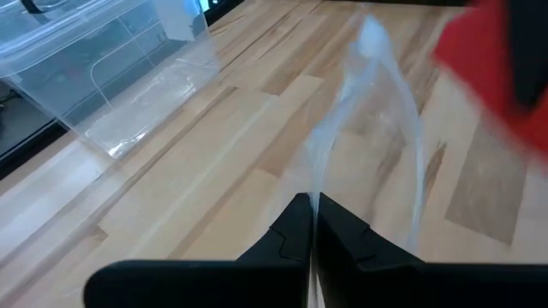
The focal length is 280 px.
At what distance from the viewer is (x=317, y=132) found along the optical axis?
1.026 feet

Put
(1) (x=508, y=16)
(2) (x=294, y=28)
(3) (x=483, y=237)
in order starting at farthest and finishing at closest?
1. (2) (x=294, y=28)
2. (3) (x=483, y=237)
3. (1) (x=508, y=16)

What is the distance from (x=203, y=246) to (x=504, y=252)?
0.24 meters

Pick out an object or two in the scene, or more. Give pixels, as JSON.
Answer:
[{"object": "crinkled clear wrapper", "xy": [378, 111]}]

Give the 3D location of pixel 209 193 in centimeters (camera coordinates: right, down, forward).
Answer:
(-6.9, 3.8, 28.6)

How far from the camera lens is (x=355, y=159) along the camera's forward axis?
0.28 meters

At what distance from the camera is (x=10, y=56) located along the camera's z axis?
222 mm

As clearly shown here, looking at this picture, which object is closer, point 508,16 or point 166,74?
point 508,16

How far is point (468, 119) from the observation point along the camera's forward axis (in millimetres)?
281

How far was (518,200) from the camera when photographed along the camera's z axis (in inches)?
8.63

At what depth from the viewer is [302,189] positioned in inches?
10.54

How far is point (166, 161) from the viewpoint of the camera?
1.088 feet

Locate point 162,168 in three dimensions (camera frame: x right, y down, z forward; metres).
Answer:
(-0.135, 0.013, 0.326)

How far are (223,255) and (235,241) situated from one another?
0.01 metres

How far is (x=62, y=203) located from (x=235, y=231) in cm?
22.4

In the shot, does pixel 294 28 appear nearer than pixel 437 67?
No

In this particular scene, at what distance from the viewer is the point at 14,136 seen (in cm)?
41.1

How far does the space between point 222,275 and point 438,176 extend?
0.26 meters
